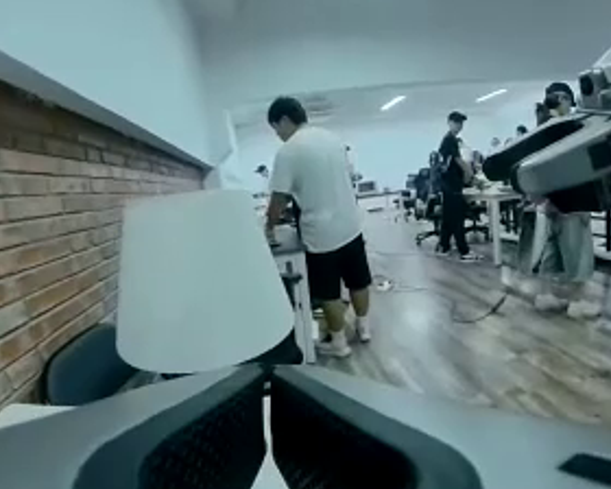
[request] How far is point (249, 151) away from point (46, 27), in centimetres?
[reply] It's about 365.7 centimetres.
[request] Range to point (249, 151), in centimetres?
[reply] About 408.5 centimetres.
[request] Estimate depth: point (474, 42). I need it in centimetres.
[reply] Close to 327.1 centimetres.
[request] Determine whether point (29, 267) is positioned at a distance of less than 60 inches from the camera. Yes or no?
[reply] yes
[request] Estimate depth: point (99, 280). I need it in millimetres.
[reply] Roughly 966 millimetres.
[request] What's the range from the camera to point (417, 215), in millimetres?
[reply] Maybe 4927 millimetres.
